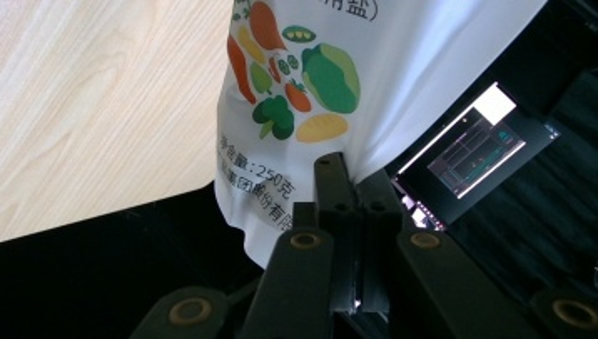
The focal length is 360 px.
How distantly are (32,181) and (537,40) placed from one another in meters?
1.773

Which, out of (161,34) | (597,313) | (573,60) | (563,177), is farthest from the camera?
(563,177)

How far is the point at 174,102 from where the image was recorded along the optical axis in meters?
0.369

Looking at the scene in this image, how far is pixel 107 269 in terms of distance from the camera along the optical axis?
2.879 feet

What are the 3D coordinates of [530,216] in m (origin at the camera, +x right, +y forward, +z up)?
(1.184, 1.806, -0.239)

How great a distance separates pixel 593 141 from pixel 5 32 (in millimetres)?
2113

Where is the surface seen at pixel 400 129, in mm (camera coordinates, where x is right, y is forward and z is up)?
(25, 90, 10)

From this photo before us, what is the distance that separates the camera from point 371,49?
87 millimetres

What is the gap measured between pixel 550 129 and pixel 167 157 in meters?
1.465

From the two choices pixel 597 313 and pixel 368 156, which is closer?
pixel 597 313

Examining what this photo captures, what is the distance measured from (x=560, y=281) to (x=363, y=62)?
2276 mm

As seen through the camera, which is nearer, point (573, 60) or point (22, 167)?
point (22, 167)

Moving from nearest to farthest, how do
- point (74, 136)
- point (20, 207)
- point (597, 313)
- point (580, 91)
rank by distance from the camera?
1. point (597, 313)
2. point (74, 136)
3. point (20, 207)
4. point (580, 91)

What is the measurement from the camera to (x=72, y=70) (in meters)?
0.250

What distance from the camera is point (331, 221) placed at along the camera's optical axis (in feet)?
0.260

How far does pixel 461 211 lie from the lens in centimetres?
157.4

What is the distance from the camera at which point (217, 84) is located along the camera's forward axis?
1.319 feet

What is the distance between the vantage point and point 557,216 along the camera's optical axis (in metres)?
1.763

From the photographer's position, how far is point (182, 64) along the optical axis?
0.331 m

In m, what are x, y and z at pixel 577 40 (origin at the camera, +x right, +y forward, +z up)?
(1.198, 1.489, 0.554)

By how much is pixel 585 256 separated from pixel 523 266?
284 mm

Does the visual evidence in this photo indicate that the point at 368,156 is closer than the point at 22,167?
Yes

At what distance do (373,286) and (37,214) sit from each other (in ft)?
1.247
